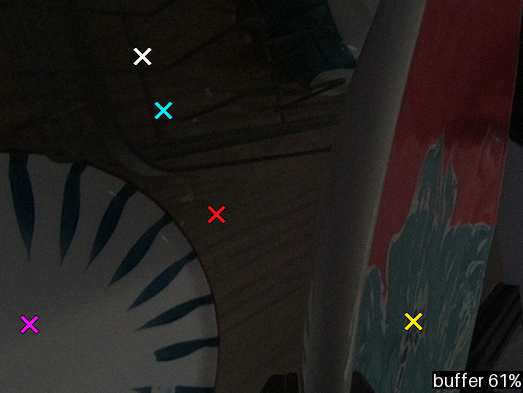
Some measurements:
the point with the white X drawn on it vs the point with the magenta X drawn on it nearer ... the point with the magenta X drawn on it
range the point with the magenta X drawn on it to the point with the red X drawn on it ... 132 mm
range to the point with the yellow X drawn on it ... 174 mm
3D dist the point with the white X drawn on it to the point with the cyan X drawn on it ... 33 mm
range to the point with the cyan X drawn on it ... 302 mm
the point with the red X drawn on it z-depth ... 322 mm
